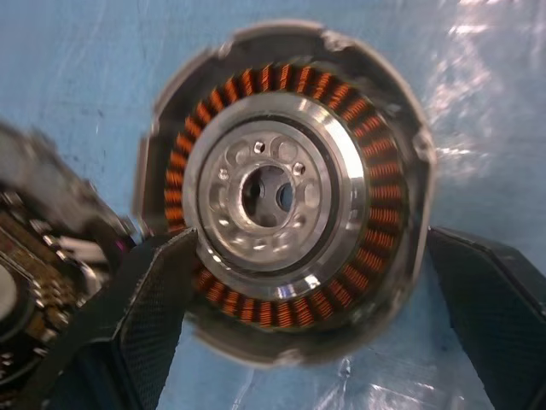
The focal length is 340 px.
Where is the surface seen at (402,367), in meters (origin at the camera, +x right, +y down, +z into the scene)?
(0.043, 0.054, 0.112)

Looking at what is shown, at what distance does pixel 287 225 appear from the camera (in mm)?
97

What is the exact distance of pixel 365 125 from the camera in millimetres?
91

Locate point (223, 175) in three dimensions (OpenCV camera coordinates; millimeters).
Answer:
(-16, -10, 103)

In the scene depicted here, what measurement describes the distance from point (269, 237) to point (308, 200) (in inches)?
0.64

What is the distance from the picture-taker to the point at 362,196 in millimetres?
91

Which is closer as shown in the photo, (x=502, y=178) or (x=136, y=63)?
(x=502, y=178)

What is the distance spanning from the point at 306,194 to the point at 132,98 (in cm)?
11.8

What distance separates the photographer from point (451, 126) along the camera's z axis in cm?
10.9

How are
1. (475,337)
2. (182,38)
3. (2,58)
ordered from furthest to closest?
1. (2,58)
2. (182,38)
3. (475,337)

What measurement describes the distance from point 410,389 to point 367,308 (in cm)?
4.0

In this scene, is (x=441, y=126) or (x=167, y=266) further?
(x=441, y=126)

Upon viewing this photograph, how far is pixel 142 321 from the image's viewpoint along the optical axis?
0.212 feet

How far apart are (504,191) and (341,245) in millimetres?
55

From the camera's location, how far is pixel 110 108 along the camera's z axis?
172 mm

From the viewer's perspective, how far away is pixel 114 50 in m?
0.17

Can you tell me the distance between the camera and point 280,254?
9.7 centimetres

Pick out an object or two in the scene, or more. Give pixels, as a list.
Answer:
- motor housing (285, 192)
